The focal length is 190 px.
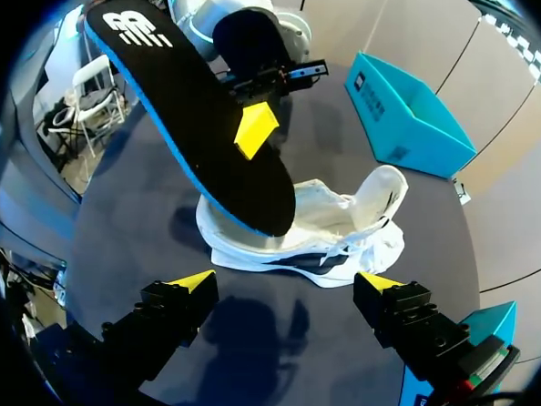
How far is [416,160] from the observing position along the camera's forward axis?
0.35 m

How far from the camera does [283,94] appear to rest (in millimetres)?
172

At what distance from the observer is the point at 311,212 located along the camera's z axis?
0.22 m

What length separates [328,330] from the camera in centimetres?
21.6

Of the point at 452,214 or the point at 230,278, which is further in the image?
the point at 452,214

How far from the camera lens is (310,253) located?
0.608ft

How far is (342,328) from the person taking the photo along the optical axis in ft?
0.72

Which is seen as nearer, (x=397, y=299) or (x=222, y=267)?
(x=397, y=299)

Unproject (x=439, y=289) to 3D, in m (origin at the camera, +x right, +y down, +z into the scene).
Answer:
(0.338, 0.177, 0.245)

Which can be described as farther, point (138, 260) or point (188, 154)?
point (138, 260)

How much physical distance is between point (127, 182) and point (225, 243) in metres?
0.27

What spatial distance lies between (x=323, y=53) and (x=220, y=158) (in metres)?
1.68

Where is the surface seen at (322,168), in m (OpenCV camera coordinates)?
(0.097, -0.064, 0.344)

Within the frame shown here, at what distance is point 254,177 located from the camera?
0.14 metres

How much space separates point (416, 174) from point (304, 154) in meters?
0.30

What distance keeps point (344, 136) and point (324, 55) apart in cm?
136.3

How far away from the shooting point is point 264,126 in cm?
13.6
